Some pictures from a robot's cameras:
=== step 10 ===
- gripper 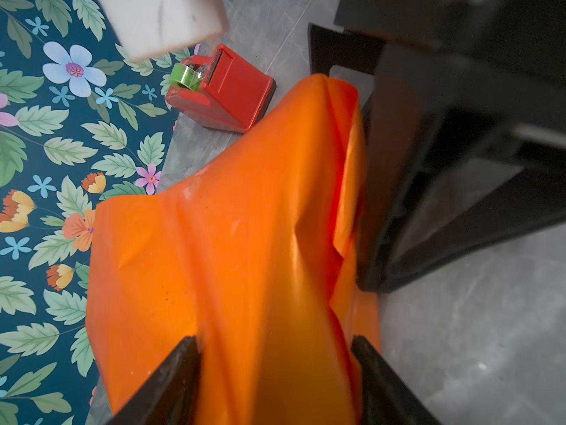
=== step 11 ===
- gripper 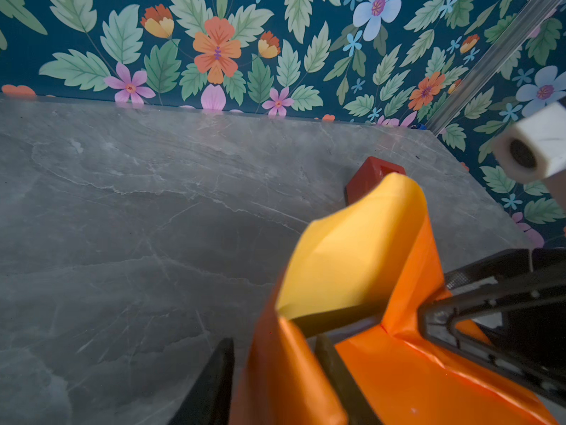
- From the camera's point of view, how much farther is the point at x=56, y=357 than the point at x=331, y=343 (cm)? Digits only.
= 7
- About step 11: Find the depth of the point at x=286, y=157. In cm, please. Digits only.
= 38
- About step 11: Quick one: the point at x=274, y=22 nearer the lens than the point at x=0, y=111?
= No
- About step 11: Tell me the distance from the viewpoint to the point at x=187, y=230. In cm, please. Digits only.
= 26
